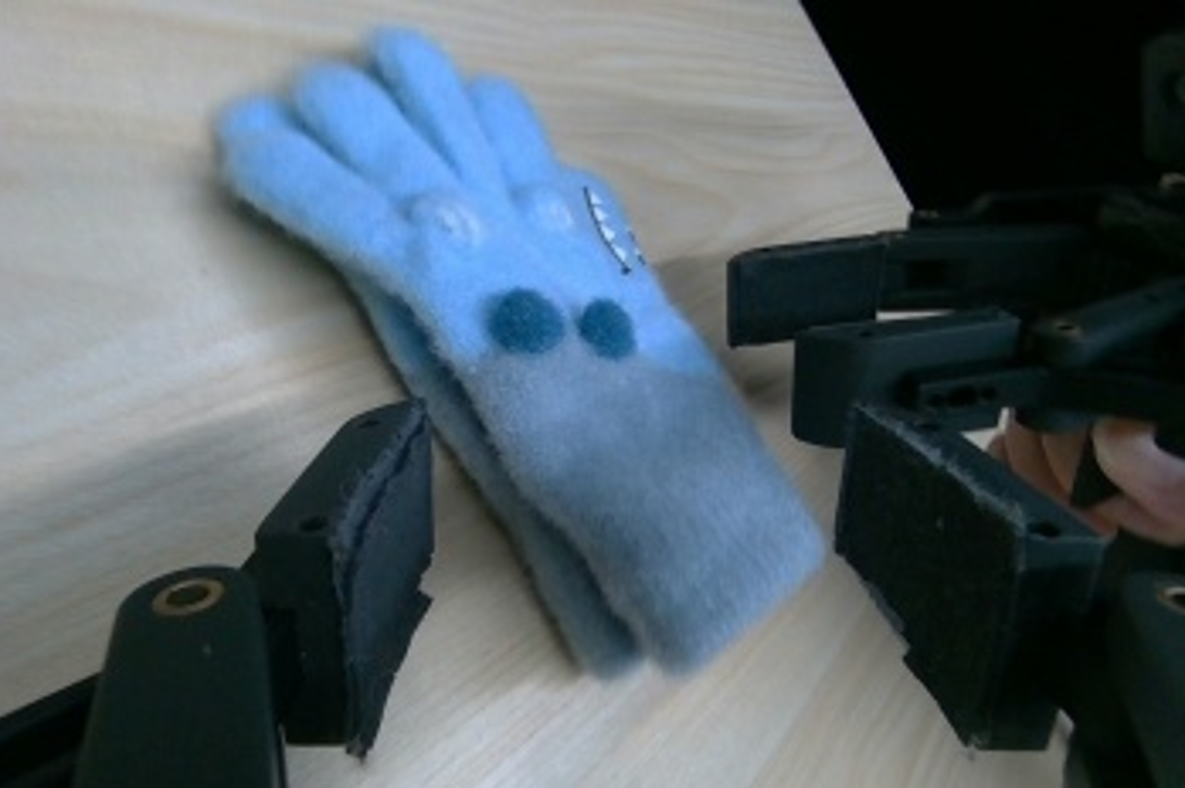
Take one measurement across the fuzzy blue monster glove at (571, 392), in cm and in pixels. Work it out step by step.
Real size: about 12.7 cm
Opposite edges: (330, 64), (746, 631)
Apparent size = sqrt((746 - 330)^2 + (631 - 64)^2) = 703 px
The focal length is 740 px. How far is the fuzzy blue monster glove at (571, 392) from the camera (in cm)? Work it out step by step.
Depth = focal length * real size / apparent size = 740 * 12.7 / 703 = 13.4 cm
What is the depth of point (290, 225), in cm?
12.4
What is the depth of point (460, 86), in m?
0.152
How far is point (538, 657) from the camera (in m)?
0.132
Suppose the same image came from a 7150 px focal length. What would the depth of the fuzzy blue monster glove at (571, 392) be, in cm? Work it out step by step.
Depth = focal length * real size / apparent size = 7150 * 12.7 / 703 = 129.2 cm
